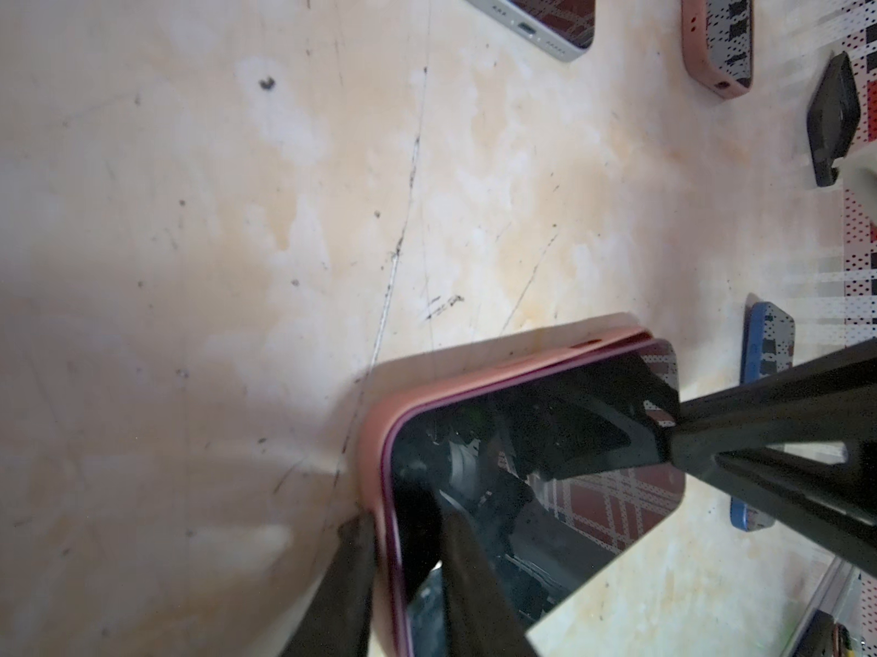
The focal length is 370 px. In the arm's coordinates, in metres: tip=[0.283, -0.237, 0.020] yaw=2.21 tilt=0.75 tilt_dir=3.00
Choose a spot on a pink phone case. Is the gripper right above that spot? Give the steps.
Pink phone case: at (383, 422)
Where the gripper would land: (403, 539)
Offset right in the picture ≈ -0.004 m
Offset up in the picture ≈ 0.027 m
Picture right, in the arm's axes = (cos(yaw), sin(yaw)) = (cos(2.21), sin(2.21)) = (-0.597, 0.803)
Picture up, in the arm's axes = (-sin(yaw), cos(yaw)) = (-0.803, -0.597)
Move = offset right × picture right + offset up × picture up = -0.004 × (-0.597, 0.803) + 0.027 × (-0.803, -0.597) = (-0.019, -0.019) m
Target = tip + move = (0.283, -0.237) + (-0.019, -0.019) = (0.264, -0.256) m
Length of the move = √((-0.019)² + (-0.019)²) = 0.027 m
Lined up (within 0.02 m)? 0.027 ≥ 0.02, so no
